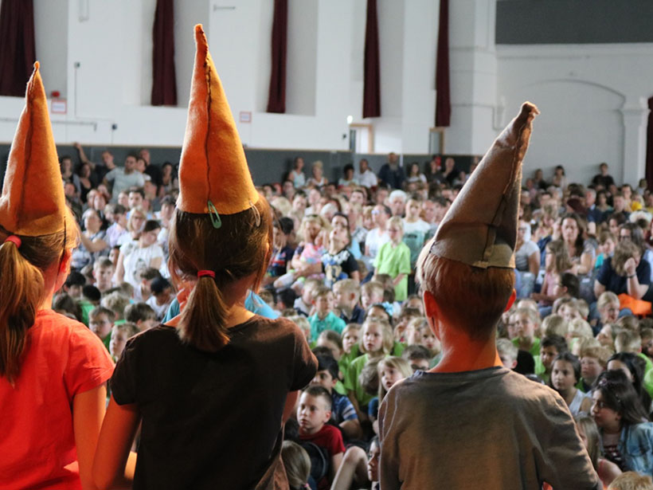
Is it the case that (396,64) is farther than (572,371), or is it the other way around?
(396,64)

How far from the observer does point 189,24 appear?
14998 mm

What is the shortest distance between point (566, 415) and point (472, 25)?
18.5 metres

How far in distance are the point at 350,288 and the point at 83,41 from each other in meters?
8.09

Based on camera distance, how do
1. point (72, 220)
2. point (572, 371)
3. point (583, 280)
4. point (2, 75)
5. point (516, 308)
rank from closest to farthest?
point (72, 220), point (572, 371), point (516, 308), point (583, 280), point (2, 75)

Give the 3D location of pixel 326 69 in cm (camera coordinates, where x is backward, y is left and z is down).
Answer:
(-1670, 1, -308)

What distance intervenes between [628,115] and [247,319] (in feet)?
60.9

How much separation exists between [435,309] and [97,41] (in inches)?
494

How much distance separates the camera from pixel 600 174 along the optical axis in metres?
18.8

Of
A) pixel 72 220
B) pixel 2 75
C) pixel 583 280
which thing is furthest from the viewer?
pixel 2 75

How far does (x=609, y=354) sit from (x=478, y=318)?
138 inches

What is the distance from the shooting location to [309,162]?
54.6ft

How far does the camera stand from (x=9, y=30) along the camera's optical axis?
42.0 feet

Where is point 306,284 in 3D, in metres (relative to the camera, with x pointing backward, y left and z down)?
(-6.62, 0.14, 0.28)

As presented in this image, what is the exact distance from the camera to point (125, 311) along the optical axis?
561 centimetres

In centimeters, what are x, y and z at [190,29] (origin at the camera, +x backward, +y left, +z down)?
(-1472, 211, -333)

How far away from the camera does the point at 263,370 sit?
165 cm

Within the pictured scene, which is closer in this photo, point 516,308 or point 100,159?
point 516,308

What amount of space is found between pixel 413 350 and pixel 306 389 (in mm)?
787

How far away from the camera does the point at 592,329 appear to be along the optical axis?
19.7 ft

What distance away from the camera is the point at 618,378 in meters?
4.08

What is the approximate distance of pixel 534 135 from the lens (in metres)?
19.2

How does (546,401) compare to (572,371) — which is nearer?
(546,401)
